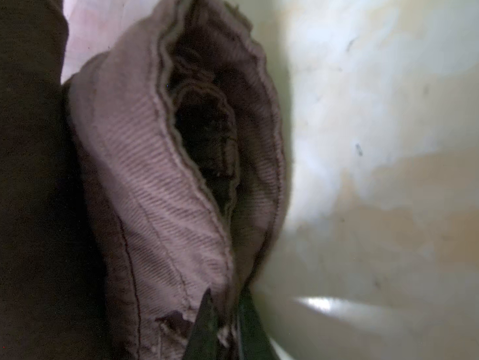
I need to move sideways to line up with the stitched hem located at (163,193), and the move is 19 mm to the left.
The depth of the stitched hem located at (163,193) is 69 mm.
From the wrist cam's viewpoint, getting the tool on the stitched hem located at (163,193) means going up.
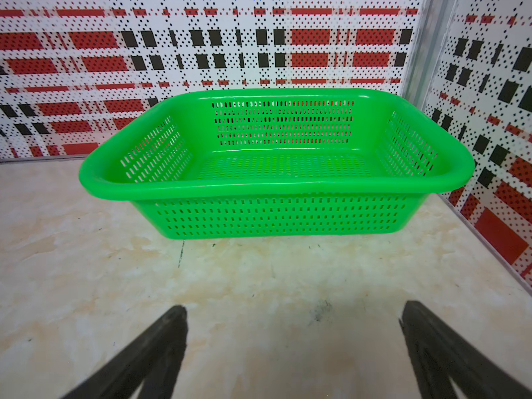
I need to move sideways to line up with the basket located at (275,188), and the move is 15 mm to the left.
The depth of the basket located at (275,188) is 192 mm.
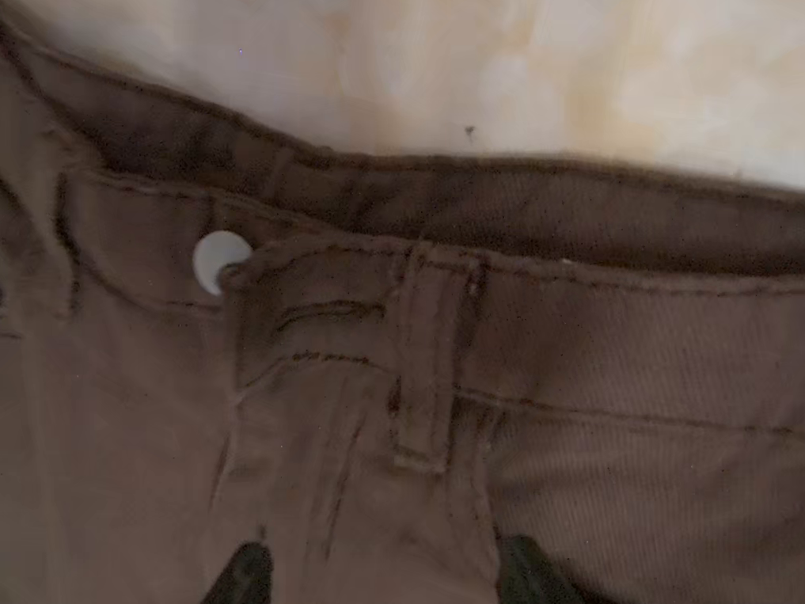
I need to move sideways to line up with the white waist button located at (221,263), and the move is 44 mm to the left.
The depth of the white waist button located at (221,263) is 149 mm.
